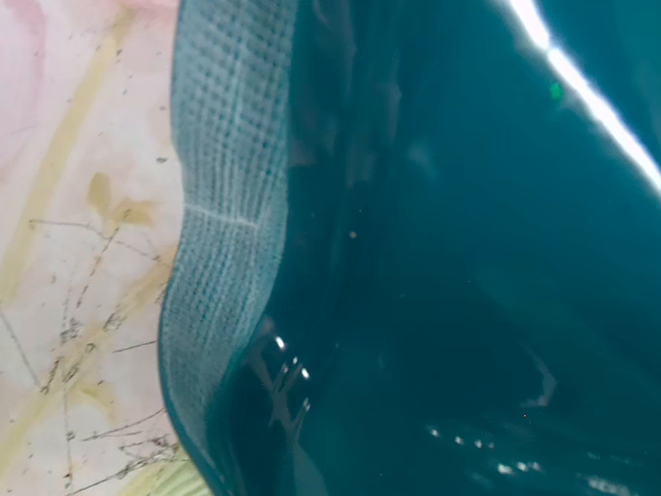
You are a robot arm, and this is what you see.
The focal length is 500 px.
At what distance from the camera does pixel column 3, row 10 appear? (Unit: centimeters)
Looks like 25.8 centimeters.
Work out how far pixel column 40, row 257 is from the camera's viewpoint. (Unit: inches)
I'd estimate 9.1 inches.
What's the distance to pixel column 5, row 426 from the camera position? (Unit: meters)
That's 0.213 meters.
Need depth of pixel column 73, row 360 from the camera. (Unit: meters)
Roughly 0.222 meters from the viewpoint.
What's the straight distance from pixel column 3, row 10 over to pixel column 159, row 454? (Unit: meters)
Looks like 0.234 meters.
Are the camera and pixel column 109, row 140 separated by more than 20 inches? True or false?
false
